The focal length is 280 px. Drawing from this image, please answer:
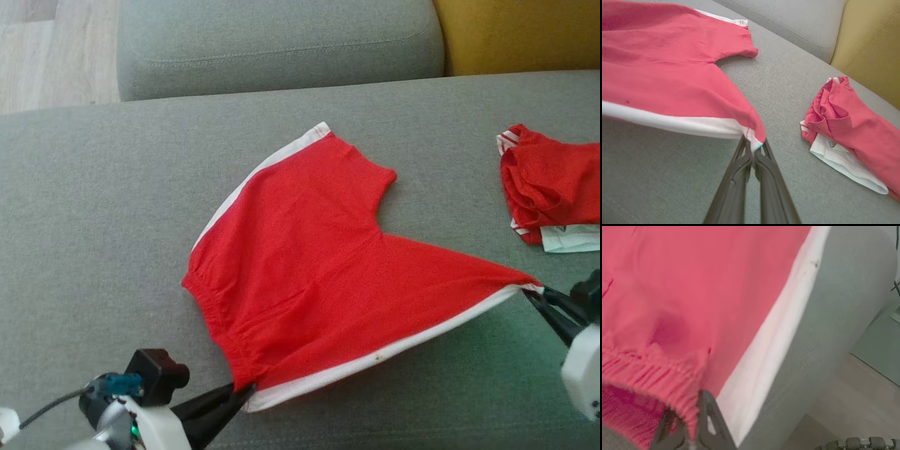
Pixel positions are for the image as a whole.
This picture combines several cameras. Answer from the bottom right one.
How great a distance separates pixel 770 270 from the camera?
0.188m

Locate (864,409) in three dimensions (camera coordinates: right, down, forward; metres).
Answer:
(0.312, 0.202, 0.835)

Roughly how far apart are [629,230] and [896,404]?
2.930ft

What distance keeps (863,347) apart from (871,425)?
0.261 meters

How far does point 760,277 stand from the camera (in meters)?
0.184

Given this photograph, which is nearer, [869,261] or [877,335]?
[869,261]

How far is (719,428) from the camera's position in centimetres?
8.1

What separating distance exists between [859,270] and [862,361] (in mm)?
579

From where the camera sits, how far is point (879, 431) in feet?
2.638

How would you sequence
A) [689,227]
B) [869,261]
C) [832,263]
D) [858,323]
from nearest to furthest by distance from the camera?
1. [689,227]
2. [858,323]
3. [832,263]
4. [869,261]

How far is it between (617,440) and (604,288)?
0.115 metres

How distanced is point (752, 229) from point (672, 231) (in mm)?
78

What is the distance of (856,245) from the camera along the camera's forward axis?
0.523 m

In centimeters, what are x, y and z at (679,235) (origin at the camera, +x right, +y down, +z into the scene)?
(-6.2, -9.0, 24.9)

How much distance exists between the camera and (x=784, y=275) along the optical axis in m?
0.180

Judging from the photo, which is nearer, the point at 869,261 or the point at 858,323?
the point at 858,323

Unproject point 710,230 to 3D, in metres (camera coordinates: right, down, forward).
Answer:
(-0.034, -0.089, 0.243)

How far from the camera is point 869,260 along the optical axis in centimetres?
51.4

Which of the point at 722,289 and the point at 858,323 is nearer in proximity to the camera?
the point at 722,289

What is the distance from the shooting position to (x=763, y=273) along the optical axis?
187 mm

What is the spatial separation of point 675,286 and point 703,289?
0.024m

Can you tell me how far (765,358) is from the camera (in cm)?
13.3

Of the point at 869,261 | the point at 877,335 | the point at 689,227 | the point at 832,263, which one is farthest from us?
the point at 877,335
